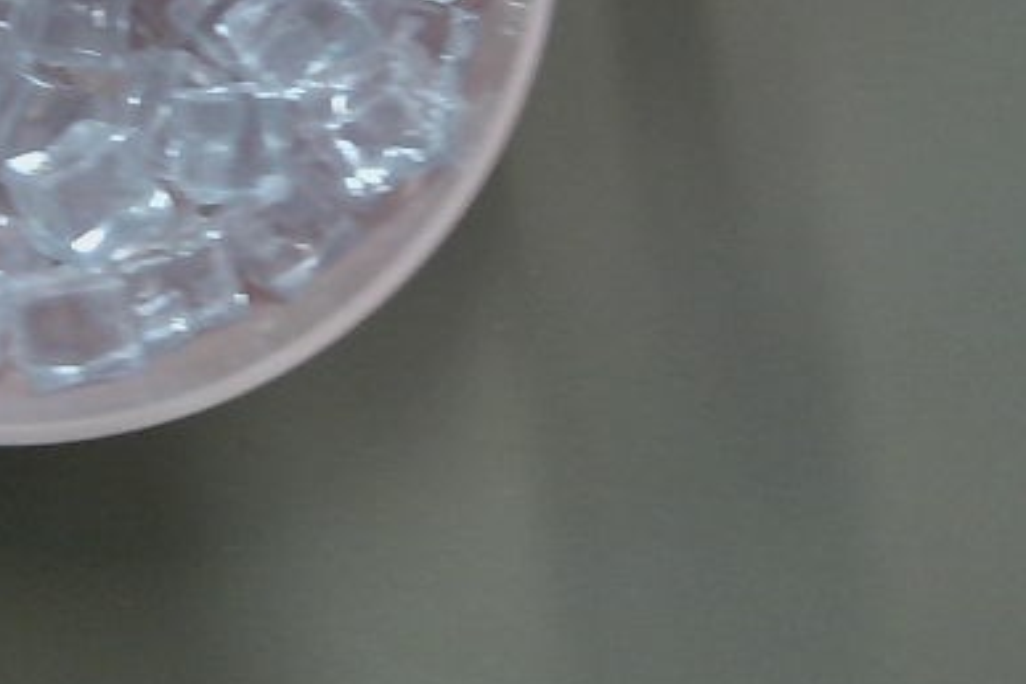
Query: Please report the distance between the lens and the ice near (70, 319).
a) 24.7 cm
b) 9.6 cm
c) 15.4 cm
d) 39.4 cm
Result: a) 24.7 cm
Query: Can you estimate how wide the ice near (70, 319) actually is?
a) 2.5 cm
b) 4.5 cm
c) 1.4 cm
d) 8.3 cm
Result: a) 2.5 cm
